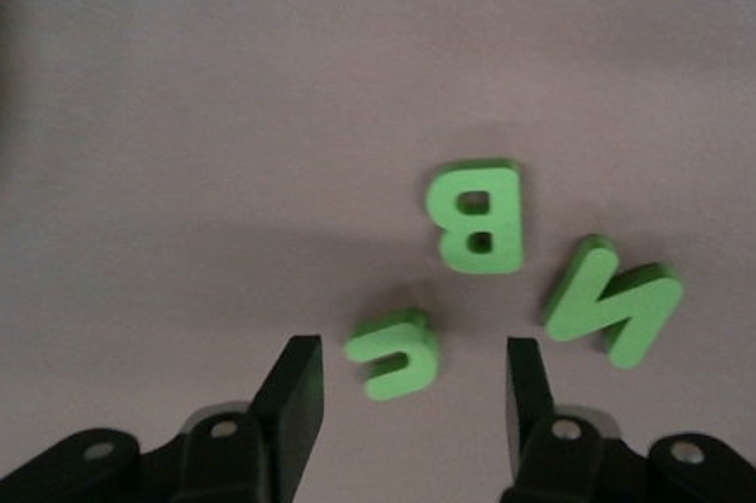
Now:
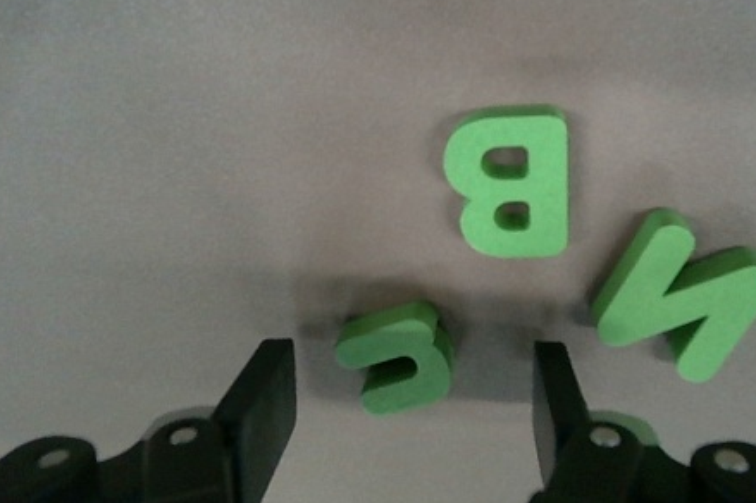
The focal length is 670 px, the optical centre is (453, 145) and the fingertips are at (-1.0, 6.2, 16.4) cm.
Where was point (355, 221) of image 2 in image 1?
[361, 246]
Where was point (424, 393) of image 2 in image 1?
[415, 381]
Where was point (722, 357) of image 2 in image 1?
[644, 349]
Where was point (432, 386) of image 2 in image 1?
[421, 375]
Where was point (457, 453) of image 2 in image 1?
[443, 429]
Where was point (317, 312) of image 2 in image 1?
[333, 314]
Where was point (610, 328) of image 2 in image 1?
[557, 327]
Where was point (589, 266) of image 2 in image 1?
[541, 279]
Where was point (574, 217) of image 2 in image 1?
[527, 242]
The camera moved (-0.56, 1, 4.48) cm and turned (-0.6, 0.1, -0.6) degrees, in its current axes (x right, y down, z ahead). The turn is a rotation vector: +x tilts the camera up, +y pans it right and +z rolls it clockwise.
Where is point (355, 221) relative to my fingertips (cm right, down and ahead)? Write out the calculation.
Same point in image 1: (361, 246)
Lens distortion: small
With the camera's turn undone = (361, 246) rotated by (0.6, -0.1, 0.6) degrees = (359, 238)
Disparity in y = 238 - 221 = 17 px
Pixels from centre = 238 - 145 = 93 px
Depth = (focal length × move down - pixels from centre × move ahead) / disparity = (670 × 1 - 93 × 4.48) / 17 = (670 - 416.64) / 17 = 253.36 / 17 = 14.9 cm
Right of the camera = (x - centre x) × depth / focal length = (355 - 453) × 14.9 / 670 = -2.2 cm
Down from the camera = (y - centre y) × depth / focal length = (221 - 145) × 14.9 / 670 = 1.7 cm
From the fingertips = (right, down, depth) - fingertips = (-2.2, 1.7, 14.9) - (-1.0, 6.2, 16.4) = (-1.2, -4.5, -1.5) cm
Between the fingers? no
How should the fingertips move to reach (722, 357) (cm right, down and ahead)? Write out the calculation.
Same point in image 1: (644, 349)
Lens distortion: small
With the camera's turn undone = (644, 349) rotated by (0.6, -0.1, 0.6) degrees = (640, 343)
Disparity in x = 640 - 722 = -82 px
Pixels from centre = 640 - 453 = 187 px
Depth = (focal length × move right - pixels from centre × move ahead) / disparity = (670 × (-0.56) - 187 × 4.48) / (-82) = (-375.2 - 837.76) / (-82) = -1212.96 / (-82) = 14.8 cm
Right of the camera = (x - centre x) × depth / focal length = (722 - 453) × 14.8 / 670 = 5.9 cm
Down from the camera = (y - centre y) × depth / focal length = (357 - 145) × 14.8 / 670 = 4.7 cm
From the fingertips = (right, down, depth) - fingertips = (5.9, 4.7, 14.8) - (-1.0, 6.2, 16.4) = (6.9, -1.5, -1.6) cm
Between the fingers? no
